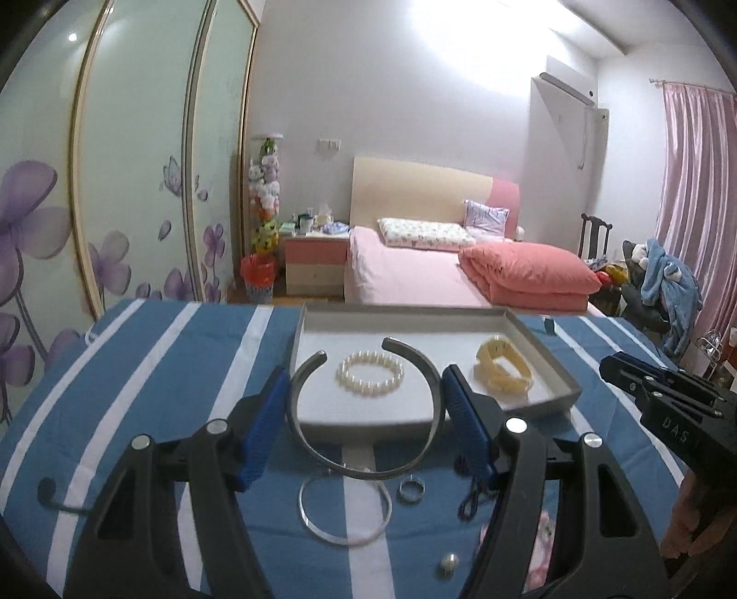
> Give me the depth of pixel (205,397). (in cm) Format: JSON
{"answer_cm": 25.2}
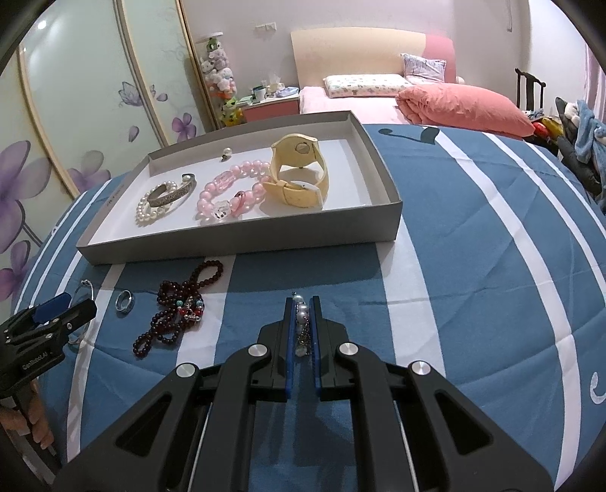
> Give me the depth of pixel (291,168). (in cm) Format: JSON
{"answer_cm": 24.2}
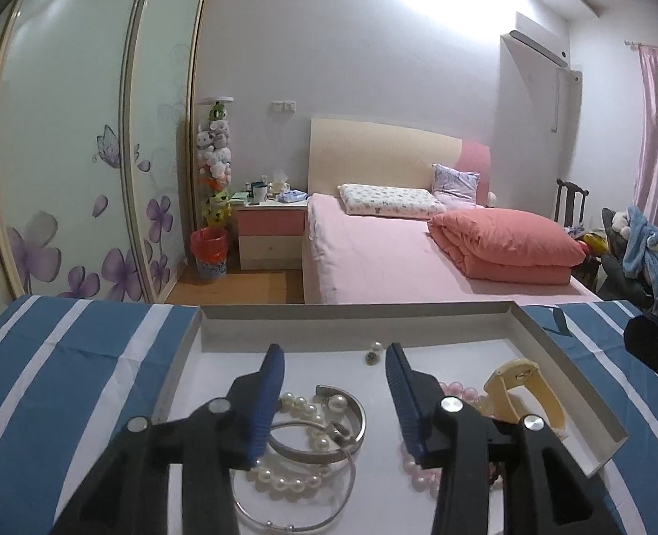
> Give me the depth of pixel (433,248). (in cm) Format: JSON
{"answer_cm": 133.2}
